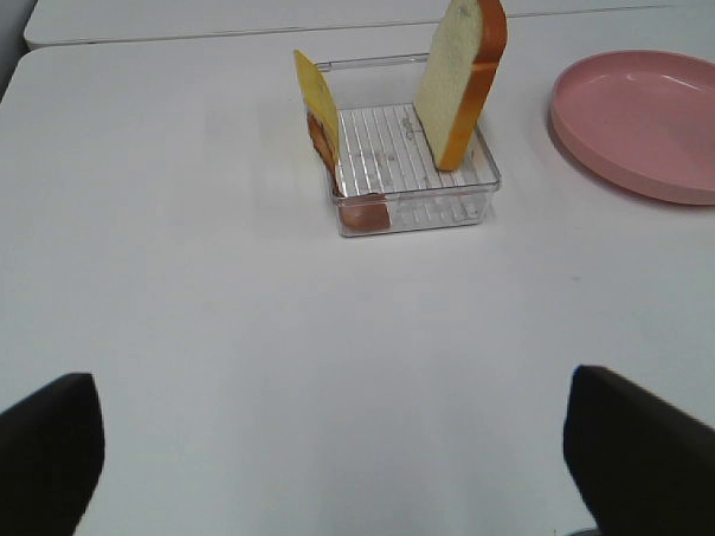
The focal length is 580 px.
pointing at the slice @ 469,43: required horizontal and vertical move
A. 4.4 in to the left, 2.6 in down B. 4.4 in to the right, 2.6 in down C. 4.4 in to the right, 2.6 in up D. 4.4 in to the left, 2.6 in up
C

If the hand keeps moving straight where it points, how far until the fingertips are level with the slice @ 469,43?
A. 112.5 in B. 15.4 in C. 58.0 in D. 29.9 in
B

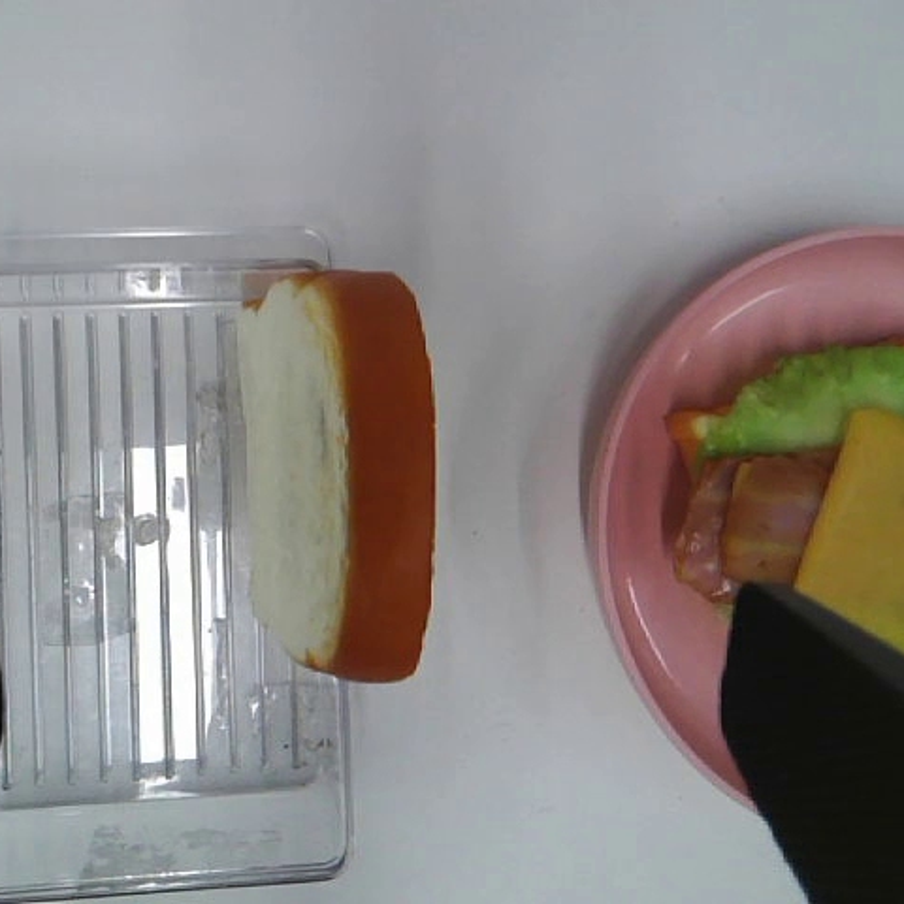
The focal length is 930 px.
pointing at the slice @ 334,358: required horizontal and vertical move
0.2 in to the left, 0.4 in up

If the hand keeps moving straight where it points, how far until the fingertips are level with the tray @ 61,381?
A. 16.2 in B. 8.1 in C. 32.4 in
B

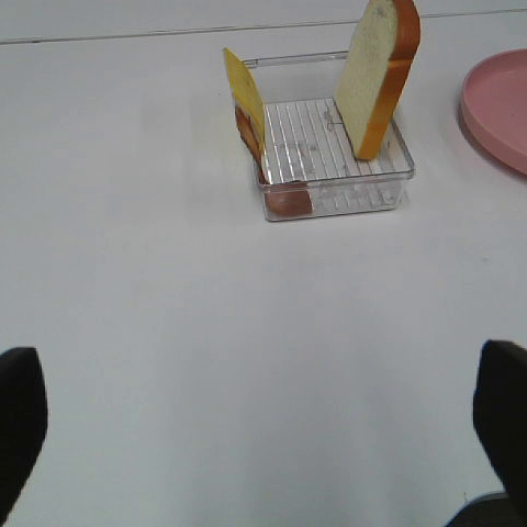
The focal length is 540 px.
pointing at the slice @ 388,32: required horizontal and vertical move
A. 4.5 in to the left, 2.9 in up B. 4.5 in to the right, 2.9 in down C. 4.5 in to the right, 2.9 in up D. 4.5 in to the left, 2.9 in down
C

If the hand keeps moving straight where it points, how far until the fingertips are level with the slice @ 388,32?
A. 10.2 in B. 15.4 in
B

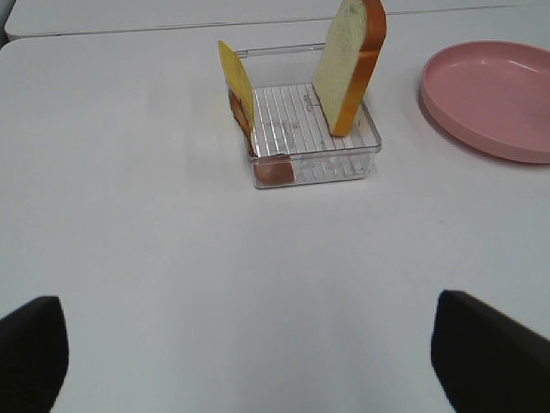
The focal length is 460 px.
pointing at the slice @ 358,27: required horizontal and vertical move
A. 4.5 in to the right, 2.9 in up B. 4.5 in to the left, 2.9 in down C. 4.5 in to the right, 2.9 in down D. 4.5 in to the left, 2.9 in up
A

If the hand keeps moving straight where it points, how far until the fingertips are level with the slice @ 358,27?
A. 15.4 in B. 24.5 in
A

